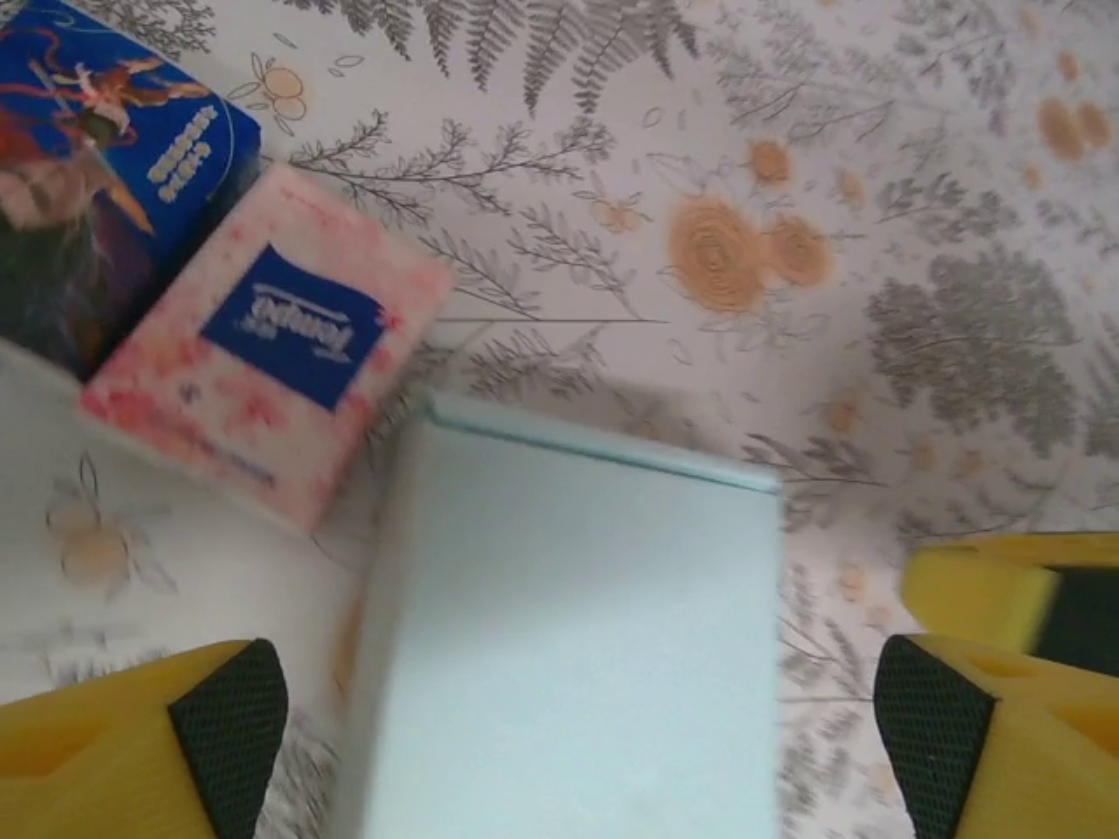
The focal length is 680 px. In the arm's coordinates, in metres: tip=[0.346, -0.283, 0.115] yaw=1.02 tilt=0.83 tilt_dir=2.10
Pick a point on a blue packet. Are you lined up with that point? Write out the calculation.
Blue packet: at (105, 175)
Where the gripper would land if lowered vertically: (454, 647)
Offset right in the picture ≈ -0.077 m
Offset up in the picture ≈ 0.097 m
Picture right, in the arm's axes = (cos(yaw), sin(yaw)) = (cos(1.02), sin(1.02)) = (0.523, 0.852)
Picture up, in the arm's axes = (-sin(yaw), cos(yaw)) = (-0.852, 0.523)
Move = offset right × picture right + offset up × picture up = -0.077 × (0.523, 0.852) + 0.097 × (-0.852, 0.523) = (-0.123, -0.015) m
Target = tip + move = (0.346, -0.283) + (-0.123, -0.015) = (0.223, -0.298) m
Length of the move = √((-0.123)² + (-0.015)²) = 0.124 m
Lined up (within 0.02 m)? 0.124 ≥ 0.02, so no
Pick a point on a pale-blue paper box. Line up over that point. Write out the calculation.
Pale-blue paper box: at (577, 647)
Where the gripper would land if lowered vertically: (454, 647)
Offset right in the picture ≈ 0.028 m
Offset up in the picture ≈ -0.002 m
Picture right, in the arm's axes = (cos(yaw), sin(yaw)) = (cos(1.02), sin(1.02)) = (0.523, 0.852)
Picture up, in the arm's axes = (-sin(yaw), cos(yaw)) = (-0.852, 0.523)
Move = offset right × picture right + offset up × picture up = 0.028 × (0.523, 0.852) + (-0.002) × (-0.852, 0.523) = (0.016, 0.023) m
Target = tip + move = (0.346, -0.283) + (0.016, 0.023) = (0.362, -0.260) m
Length of the move = √(0.016² + 0.023²) = 0.028 m
Already lined up (within 0.02 m)? 0.028 ≥ 0.02, so no
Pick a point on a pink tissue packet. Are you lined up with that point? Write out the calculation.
Pink tissue packet: at (261, 367)
Where the gripper would land if lowered vertically: (454, 647)
Offset right in the picture ≈ -0.042 m
Offset up in the picture ≈ 0.059 m
Picture right, in the arm's axes = (cos(yaw), sin(yaw)) = (cos(1.02), sin(1.02)) = (0.523, 0.852)
Picture up, in the arm's axes = (-sin(yaw), cos(yaw)) = (-0.852, 0.523)
Move = offset right × picture right + offset up × picture up = -0.042 × (0.523, 0.852) + 0.059 × (-0.852, 0.523) = (-0.072, -0.005) m
Target = tip + move = (0.346, -0.283) + (-0.072, -0.005) = (0.274, -0.288) m
Length of the move = √((-0.072)² + (-0.005)²) = 0.072 m
Lined up (within 0.02 m)? 0.072 ≥ 0.02, so no
